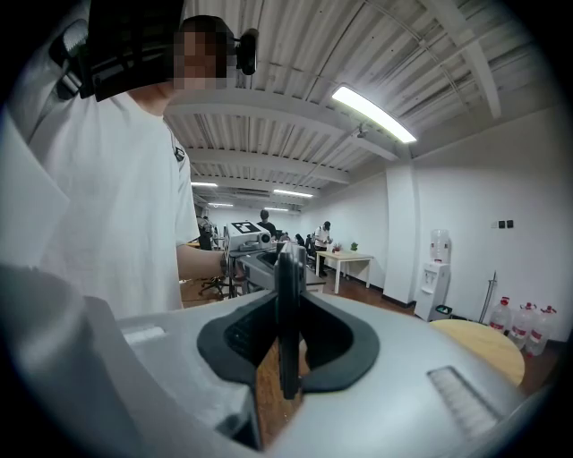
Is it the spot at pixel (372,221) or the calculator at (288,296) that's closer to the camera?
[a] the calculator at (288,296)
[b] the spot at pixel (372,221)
a
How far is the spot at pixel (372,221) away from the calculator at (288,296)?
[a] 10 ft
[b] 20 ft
a
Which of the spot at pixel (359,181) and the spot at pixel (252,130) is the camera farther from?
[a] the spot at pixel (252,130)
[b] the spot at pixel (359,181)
b
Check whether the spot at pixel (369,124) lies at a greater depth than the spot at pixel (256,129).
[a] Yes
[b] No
b
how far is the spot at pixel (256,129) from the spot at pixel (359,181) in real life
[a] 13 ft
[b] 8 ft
b
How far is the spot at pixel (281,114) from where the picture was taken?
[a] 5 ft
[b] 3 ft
a
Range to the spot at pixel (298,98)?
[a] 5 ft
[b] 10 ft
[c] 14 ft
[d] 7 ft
a
